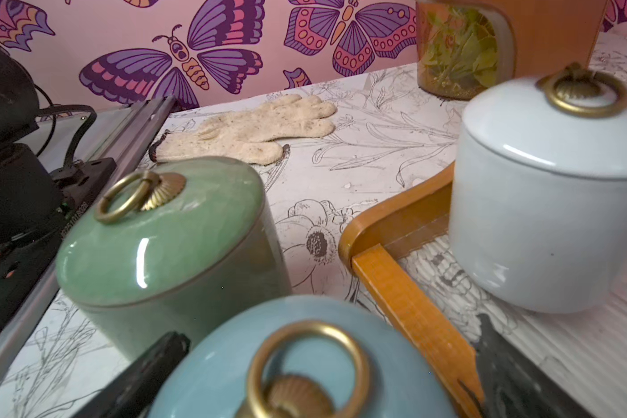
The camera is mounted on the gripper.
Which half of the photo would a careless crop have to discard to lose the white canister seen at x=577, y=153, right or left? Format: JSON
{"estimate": "right"}
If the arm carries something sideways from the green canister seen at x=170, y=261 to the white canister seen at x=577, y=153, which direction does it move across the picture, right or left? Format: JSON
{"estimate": "right"}
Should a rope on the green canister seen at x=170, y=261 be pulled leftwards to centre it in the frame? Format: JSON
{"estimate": "no"}
